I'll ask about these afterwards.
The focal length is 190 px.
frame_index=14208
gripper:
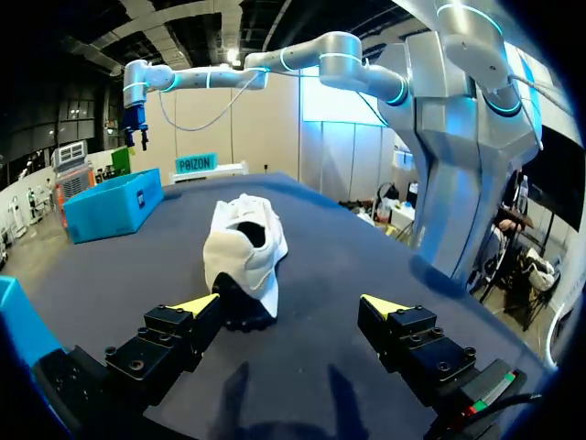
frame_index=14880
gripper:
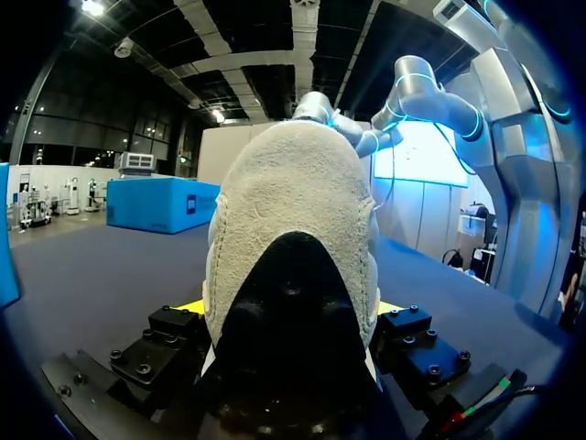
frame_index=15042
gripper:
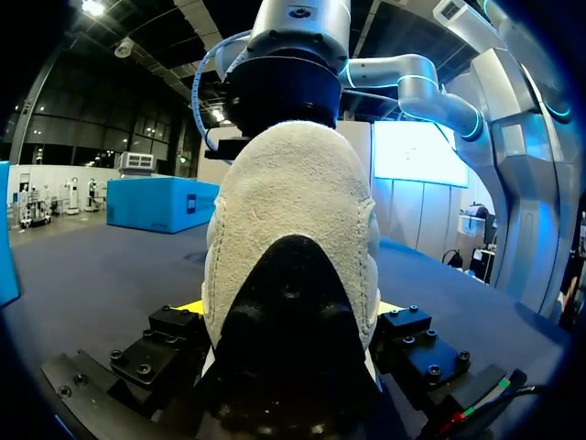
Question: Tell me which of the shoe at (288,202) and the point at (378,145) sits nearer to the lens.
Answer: The shoe at (288,202).

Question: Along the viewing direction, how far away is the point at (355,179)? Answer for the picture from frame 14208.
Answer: 2.61 m.

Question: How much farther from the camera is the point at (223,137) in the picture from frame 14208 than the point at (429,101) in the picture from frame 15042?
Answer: 1.77 m.

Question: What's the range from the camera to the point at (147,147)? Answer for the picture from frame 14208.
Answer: 1.98 m.

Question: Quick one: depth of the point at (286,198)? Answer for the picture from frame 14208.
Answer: 0.68 m.

